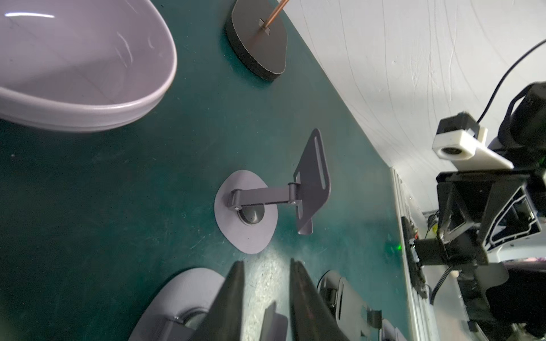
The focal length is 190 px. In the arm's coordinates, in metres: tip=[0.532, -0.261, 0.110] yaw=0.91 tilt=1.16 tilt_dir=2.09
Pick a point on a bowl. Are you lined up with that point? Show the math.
Bowl: pixel (88, 54)
Going straight down, the gripper lands at: (194, 279)
Error right in the picture ≈ -0.121 m
Error up in the picture ≈ 0.140 m
Picture right, in the arm's axes = (cos(yaw), sin(yaw)) = (cos(0.91), sin(0.91)) = (0.614, 0.790)
Picture up, in the arm's axes = (-sin(yaw), cos(yaw)) = (-0.790, 0.614)
Move = error right · picture right + error up · picture up = -0.121 · (0.614, 0.790) + 0.140 · (-0.790, 0.614) = (-0.185, -0.010) m
Target = tip + move = (0.532, -0.261) + (-0.185, -0.010) = (0.347, -0.271) m
Length of the move = √((-0.185)² + (-0.010)²) = 0.185 m
Lined up (within 0.02 m)? 0.185 ≥ 0.02, so no
